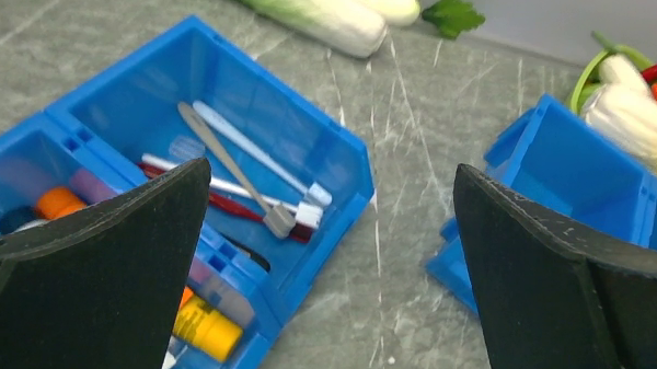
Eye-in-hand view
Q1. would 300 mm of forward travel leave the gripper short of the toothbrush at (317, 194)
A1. Nope

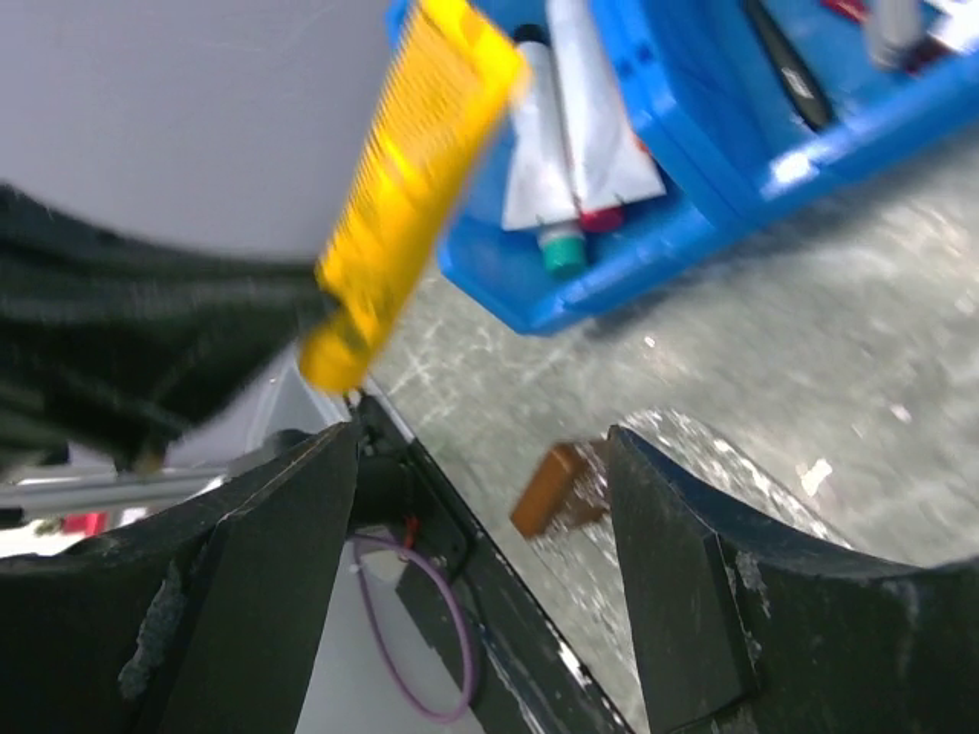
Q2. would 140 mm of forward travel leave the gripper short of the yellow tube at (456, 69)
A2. Nope

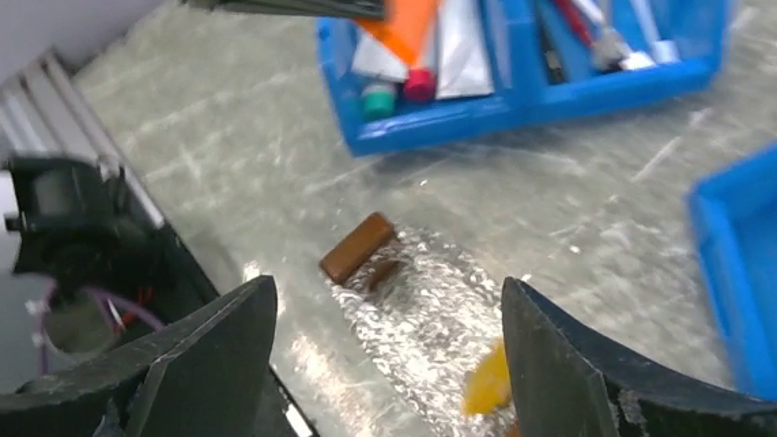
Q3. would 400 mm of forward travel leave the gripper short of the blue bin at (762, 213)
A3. Nope

